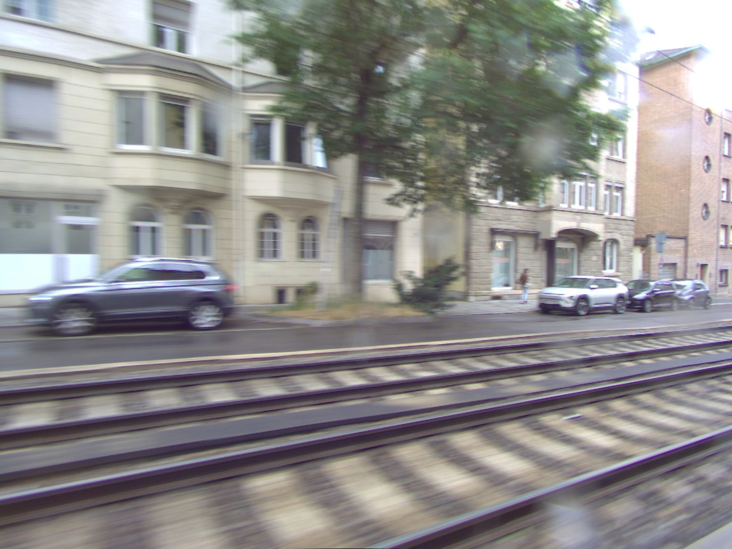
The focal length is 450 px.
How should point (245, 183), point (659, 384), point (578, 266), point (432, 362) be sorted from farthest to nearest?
1. point (578, 266)
2. point (245, 183)
3. point (432, 362)
4. point (659, 384)

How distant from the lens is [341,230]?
1818 centimetres

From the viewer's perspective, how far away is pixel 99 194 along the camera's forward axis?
1338cm

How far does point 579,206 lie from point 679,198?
13.7m

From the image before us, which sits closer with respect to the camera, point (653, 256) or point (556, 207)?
point (556, 207)

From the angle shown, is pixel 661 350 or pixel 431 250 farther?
pixel 431 250

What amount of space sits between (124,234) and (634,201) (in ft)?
117

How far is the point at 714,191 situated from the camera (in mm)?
34936

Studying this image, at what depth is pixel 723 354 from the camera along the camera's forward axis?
363 inches

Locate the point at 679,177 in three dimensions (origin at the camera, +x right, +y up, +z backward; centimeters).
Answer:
(2233, 664, -3277)

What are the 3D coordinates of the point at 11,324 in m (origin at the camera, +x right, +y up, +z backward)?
(-8.09, -1.09, -10.04)

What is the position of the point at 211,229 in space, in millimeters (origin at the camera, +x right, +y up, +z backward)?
(-5292, 1483, -15238)

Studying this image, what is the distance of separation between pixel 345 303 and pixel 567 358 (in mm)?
6363

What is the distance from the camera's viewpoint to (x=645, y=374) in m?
7.46

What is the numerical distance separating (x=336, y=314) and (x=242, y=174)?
646 cm

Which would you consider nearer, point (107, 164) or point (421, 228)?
point (107, 164)

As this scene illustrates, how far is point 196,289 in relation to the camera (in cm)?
1044

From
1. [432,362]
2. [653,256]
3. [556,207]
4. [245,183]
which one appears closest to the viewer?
[432,362]

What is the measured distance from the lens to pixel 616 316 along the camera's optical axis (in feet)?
55.2

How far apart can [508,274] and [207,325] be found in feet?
55.6

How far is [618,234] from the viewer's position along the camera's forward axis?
2835cm

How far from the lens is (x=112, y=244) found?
44.7 ft

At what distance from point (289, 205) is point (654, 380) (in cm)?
1265
